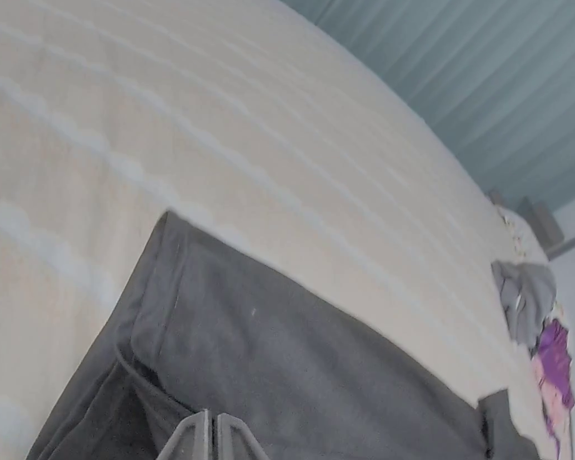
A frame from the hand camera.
Q: Out of pixel x=200, y=163 and pixel x=456, y=245, which one is the farther away? Use a full sentence.
A: Of pixel x=200, y=163 and pixel x=456, y=245, the camera is farther from pixel x=456, y=245.
Q: Which one is more distant from the lens: pixel x=201, y=85 or pixel x=270, y=319? Use a full sentence.
A: Of pixel x=201, y=85 and pixel x=270, y=319, the more distant from the viewpoint is pixel x=201, y=85.
Q: please estimate depth for pixel x=423, y=298
Use a full sentence.
A: The camera sees pixel x=423, y=298 at a depth of 31.8 cm.
Q: How much is the distance from pixel x=456, y=245 to pixel x=201, y=85? Tell me briefly.
A: Straight-line distance, pixel x=456, y=245 to pixel x=201, y=85: 48.4 cm.
Q: Distance, pixel x=270, y=319 to pixel x=249, y=51? Use a full sentence.
A: A straight line from pixel x=270, y=319 to pixel x=249, y=51 would be 41.2 cm long.
Q: Give me the direct distance from pixel x=423, y=298 to pixel x=196, y=309. Use a full sentence.
A: The direct distance between pixel x=423, y=298 and pixel x=196, y=309 works out to 27.8 cm.
